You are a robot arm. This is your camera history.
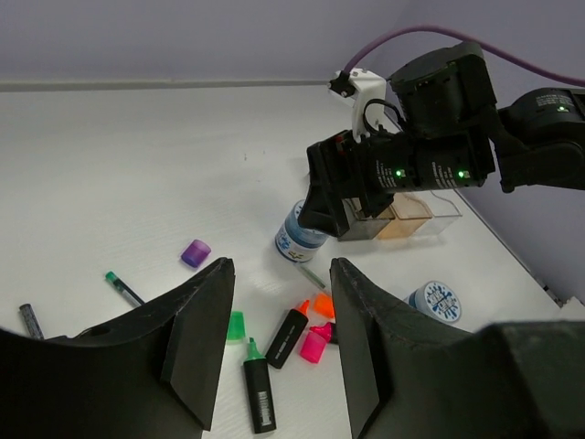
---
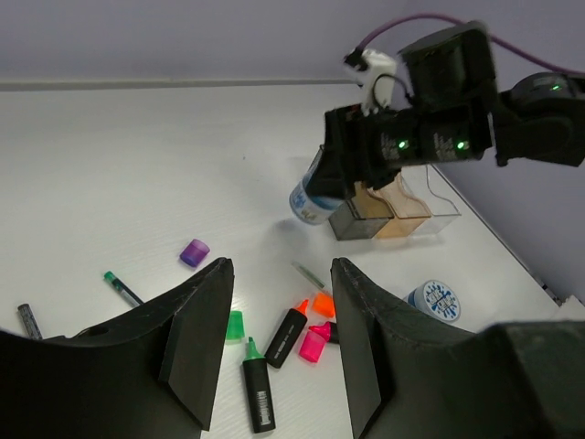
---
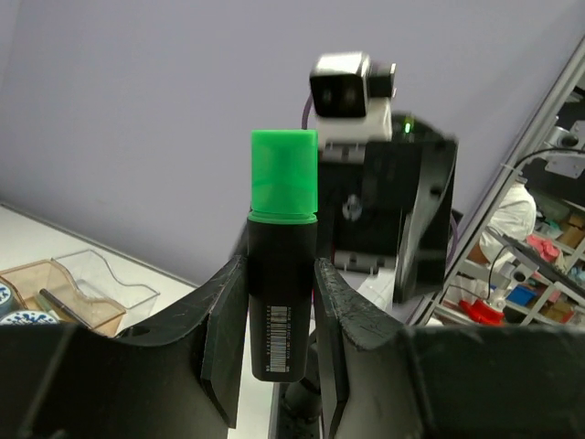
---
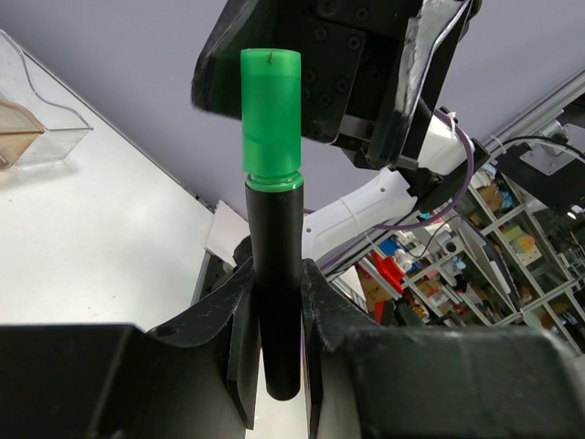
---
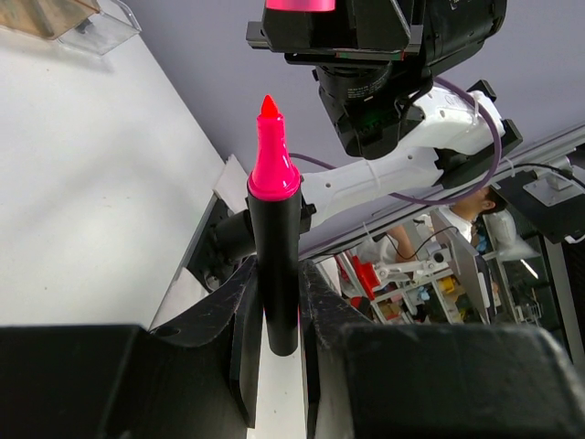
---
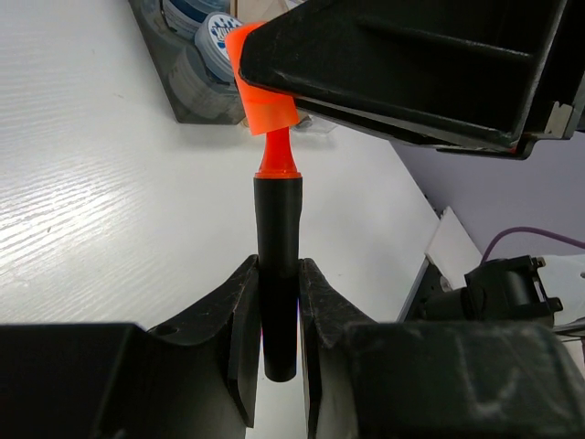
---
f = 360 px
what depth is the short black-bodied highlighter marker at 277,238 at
0.119 m
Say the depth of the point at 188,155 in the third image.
0.759 m
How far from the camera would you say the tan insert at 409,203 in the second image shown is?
0.622 m
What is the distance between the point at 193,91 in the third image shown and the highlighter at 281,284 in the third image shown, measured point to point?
0.679 m
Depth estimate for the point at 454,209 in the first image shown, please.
0.758 m
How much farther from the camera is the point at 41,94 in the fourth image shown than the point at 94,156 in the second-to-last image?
0.159 m
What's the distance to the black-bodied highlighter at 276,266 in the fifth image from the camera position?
0.120 m
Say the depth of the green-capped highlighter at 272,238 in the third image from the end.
0.102 m
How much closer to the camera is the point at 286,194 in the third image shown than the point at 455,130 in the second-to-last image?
0.251 m
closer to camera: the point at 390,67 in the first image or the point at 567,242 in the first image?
the point at 567,242 in the first image
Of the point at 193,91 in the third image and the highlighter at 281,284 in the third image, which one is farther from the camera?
the point at 193,91 in the third image
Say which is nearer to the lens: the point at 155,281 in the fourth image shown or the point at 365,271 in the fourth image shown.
the point at 155,281 in the fourth image shown
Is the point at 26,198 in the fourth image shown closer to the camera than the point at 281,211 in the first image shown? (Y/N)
Y
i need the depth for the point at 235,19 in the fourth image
0.110 m
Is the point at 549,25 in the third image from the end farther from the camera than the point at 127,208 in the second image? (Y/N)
Y
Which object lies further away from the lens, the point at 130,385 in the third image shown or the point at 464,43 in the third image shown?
the point at 464,43 in the third image shown
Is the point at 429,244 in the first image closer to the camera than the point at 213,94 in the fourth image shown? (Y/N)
N
